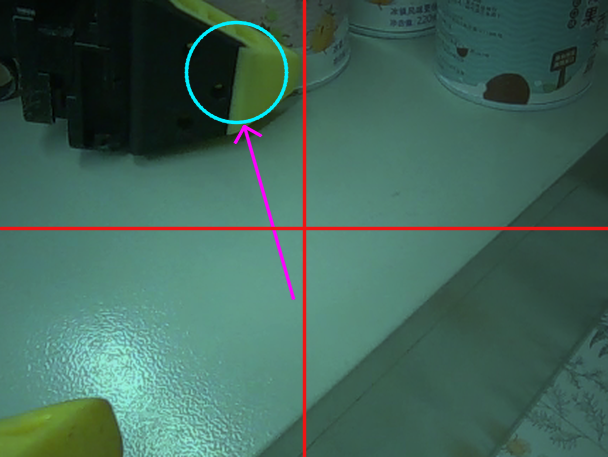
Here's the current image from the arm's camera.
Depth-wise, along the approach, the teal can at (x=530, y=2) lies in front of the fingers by 14.7 cm.
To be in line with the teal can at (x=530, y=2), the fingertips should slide 5.3 cm to the right.
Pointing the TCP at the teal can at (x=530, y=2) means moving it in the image up.
